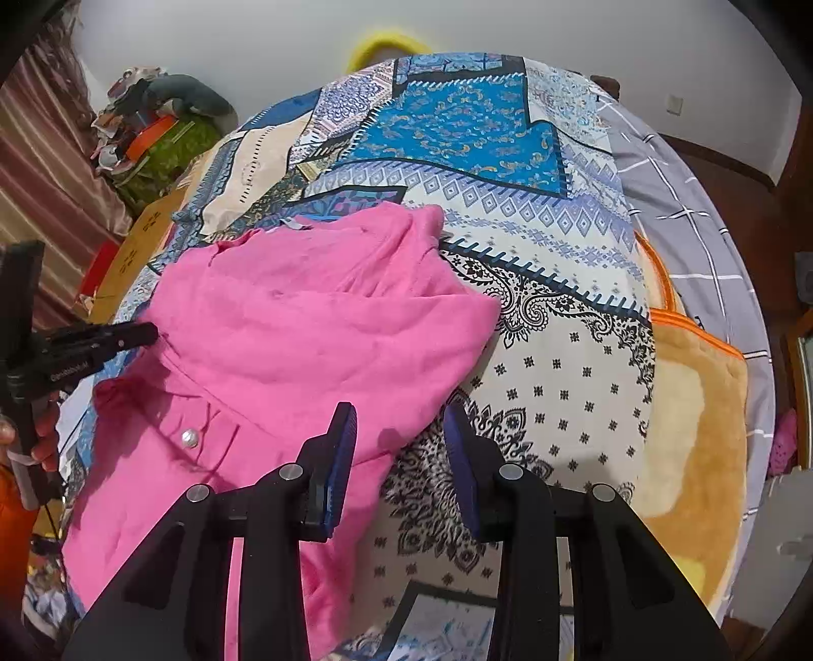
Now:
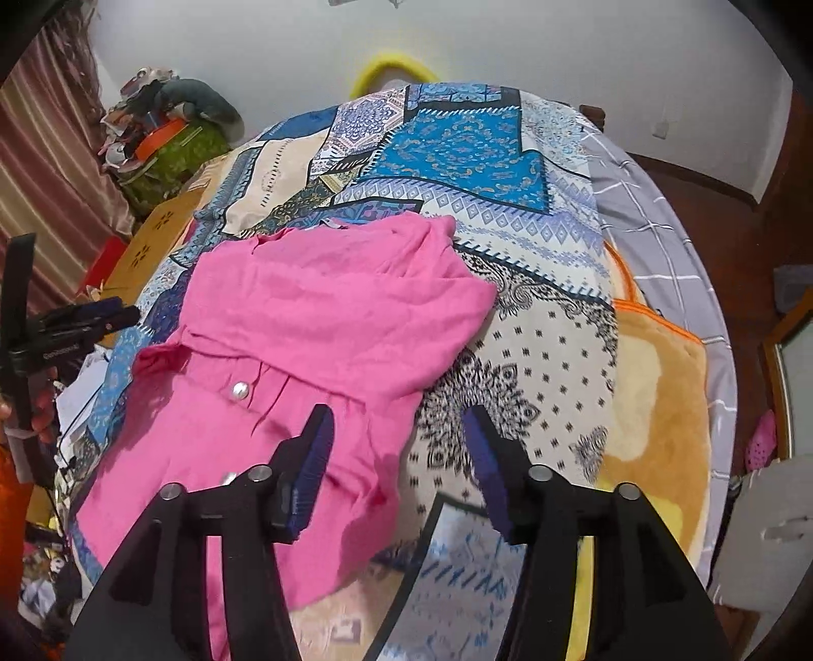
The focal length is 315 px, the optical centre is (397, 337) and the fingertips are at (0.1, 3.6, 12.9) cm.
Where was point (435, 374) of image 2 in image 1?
[413, 430]
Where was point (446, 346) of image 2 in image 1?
[427, 392]
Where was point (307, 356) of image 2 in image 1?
[261, 399]
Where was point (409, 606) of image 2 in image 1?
out of view
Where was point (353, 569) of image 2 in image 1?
out of view
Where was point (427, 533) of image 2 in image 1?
[395, 627]
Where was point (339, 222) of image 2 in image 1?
[303, 221]
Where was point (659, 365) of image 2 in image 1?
[702, 396]
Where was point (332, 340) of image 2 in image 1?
[286, 379]
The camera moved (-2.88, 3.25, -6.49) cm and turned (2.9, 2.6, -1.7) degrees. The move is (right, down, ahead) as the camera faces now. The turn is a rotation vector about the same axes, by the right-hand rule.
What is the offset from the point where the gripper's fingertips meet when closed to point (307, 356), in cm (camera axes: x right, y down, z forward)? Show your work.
Same point in image 1: (261, 399)
Lens distortion: too large to triangulate
Depth ≈ 23.6 cm
Right of the camera ≈ -6.9 cm
Down from the camera ≈ 1.5 cm
Offset = (right, down, depth) − fingertips = (-6.9, 1.5, 23.6) − (0.1, 3.6, 12.9) = (-7.0, -2.1, 10.7) cm
Between the fingers? no
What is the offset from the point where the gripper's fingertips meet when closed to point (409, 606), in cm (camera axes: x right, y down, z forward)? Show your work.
Same point in image 1: out of view, so can't triangulate
Depth ≈ 13.5 cm
Right of the camera ≈ 0.7 cm
Down from the camera ≈ 15.9 cm
Offset = (right, down, depth) − fingertips = (0.7, 15.9, 13.5) − (0.1, 3.6, 12.9) = (0.6, 12.3, 0.6) cm
Between the fingers? no
